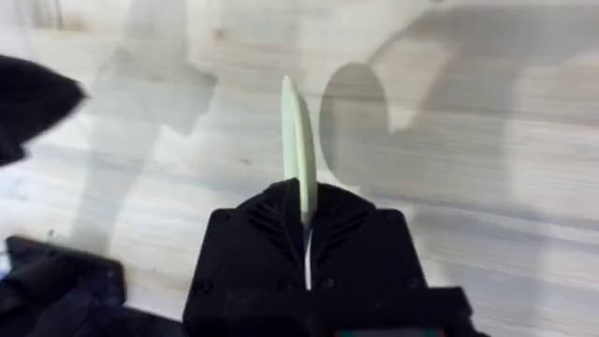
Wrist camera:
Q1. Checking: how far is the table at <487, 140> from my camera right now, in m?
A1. 0.301 metres.

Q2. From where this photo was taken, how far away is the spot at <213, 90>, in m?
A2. 0.358 metres.

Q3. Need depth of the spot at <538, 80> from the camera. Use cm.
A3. 27.6 centimetres.

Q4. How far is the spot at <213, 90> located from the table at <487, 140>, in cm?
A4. 26.7 centimetres.

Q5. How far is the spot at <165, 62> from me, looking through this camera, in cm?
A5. 36.4 centimetres.

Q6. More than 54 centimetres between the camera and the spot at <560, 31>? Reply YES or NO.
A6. NO.

